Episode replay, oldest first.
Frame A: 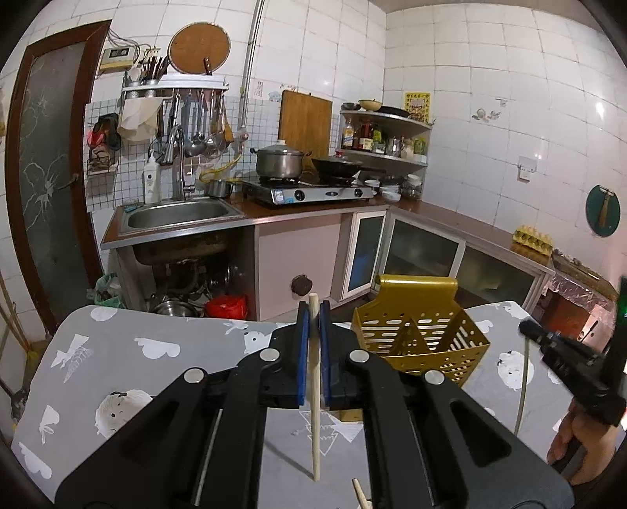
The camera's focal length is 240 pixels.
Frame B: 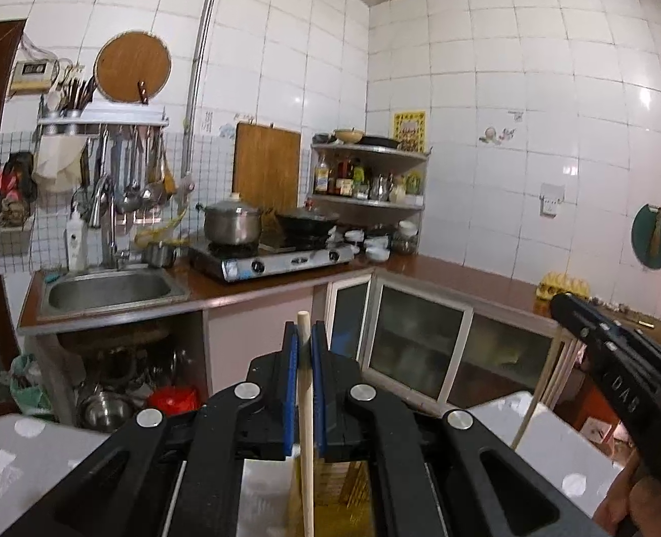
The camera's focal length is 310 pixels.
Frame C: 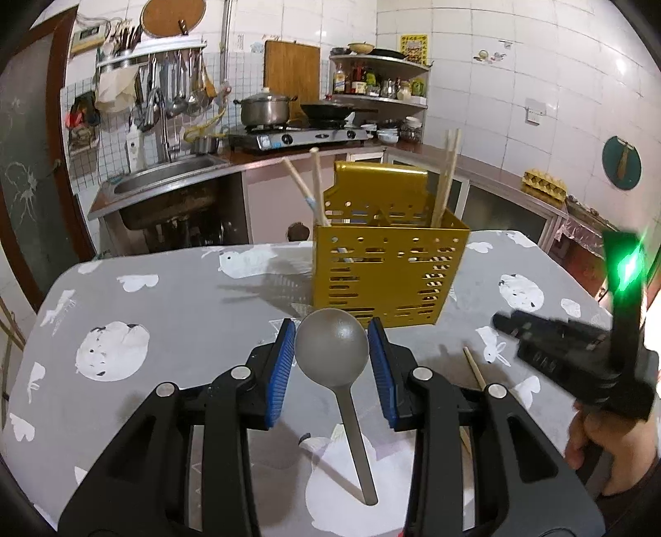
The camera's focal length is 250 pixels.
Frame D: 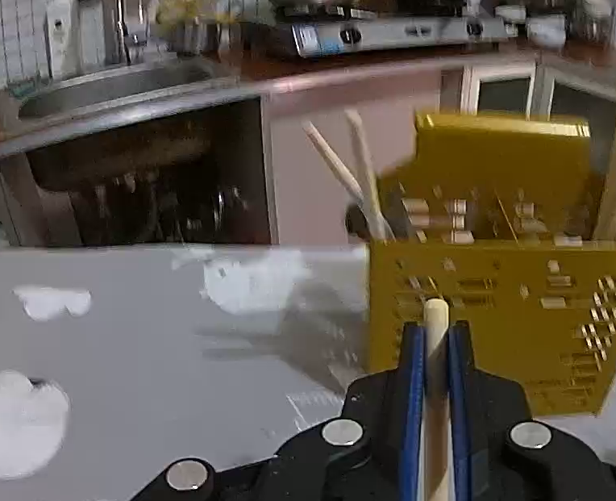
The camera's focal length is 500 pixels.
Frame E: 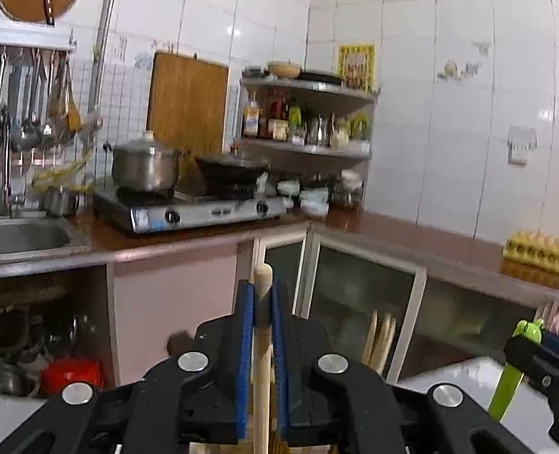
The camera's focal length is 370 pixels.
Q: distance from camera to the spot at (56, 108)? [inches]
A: 45.2 inches
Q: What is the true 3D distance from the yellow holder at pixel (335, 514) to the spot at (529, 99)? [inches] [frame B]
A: 78.4 inches
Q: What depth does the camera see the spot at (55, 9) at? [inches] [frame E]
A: 40.8 inches
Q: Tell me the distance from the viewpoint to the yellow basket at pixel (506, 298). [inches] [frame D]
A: 9.0 inches
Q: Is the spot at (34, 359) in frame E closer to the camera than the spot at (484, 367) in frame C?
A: no
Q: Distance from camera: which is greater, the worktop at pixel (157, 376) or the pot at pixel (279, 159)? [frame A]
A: the pot
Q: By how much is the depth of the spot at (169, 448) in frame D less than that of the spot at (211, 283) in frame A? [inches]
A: 41.1 inches
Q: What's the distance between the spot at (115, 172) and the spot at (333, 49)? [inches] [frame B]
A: 63.3 inches
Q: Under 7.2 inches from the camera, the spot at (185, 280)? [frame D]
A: no
